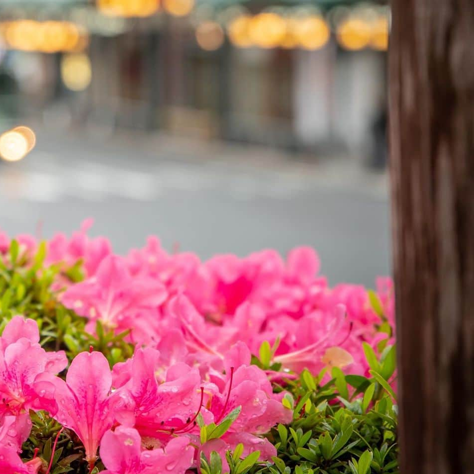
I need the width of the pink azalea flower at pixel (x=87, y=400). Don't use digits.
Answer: Fifty-four millimetres
